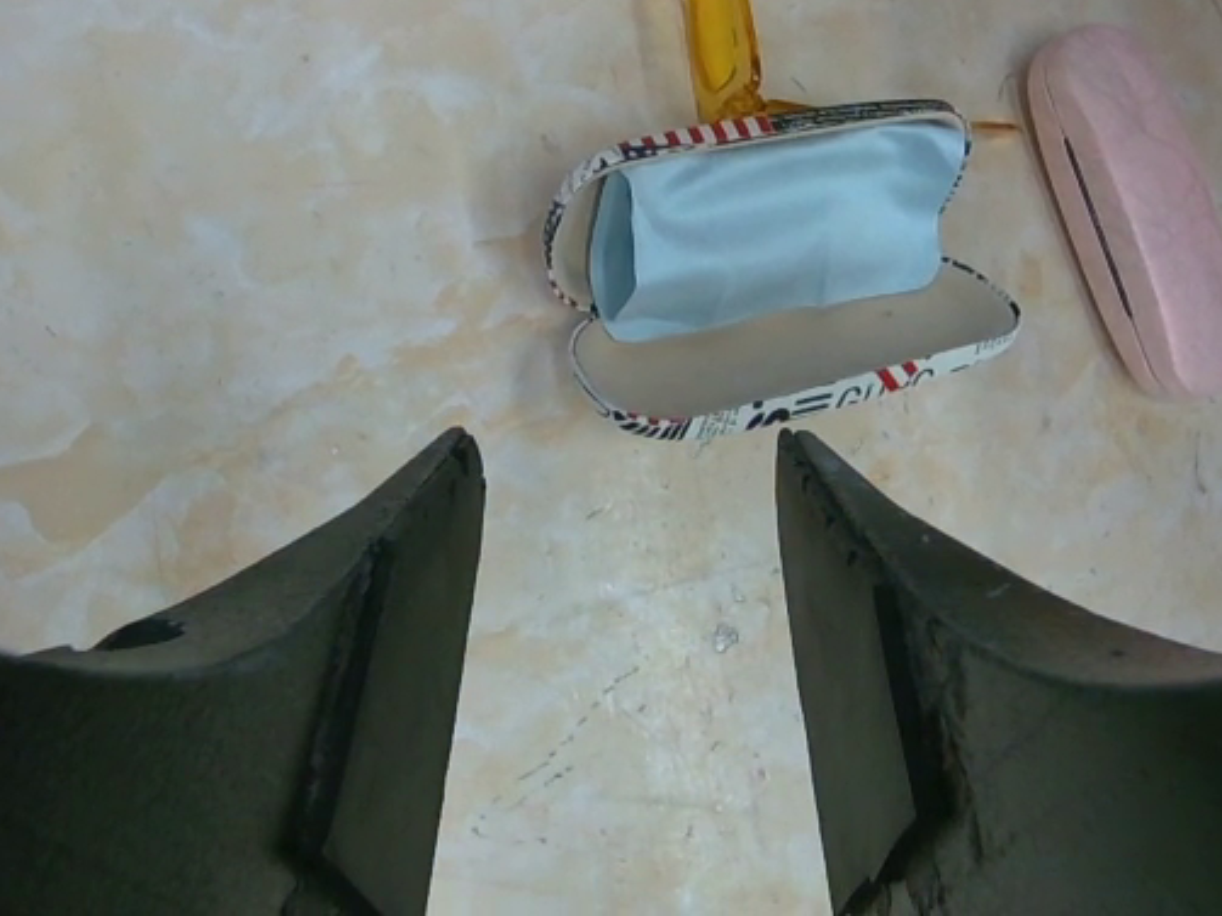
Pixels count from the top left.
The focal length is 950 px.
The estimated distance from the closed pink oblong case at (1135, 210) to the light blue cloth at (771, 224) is 0.159 m.
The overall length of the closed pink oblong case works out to 0.153 m.
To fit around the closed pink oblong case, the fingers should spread 0.056 m.
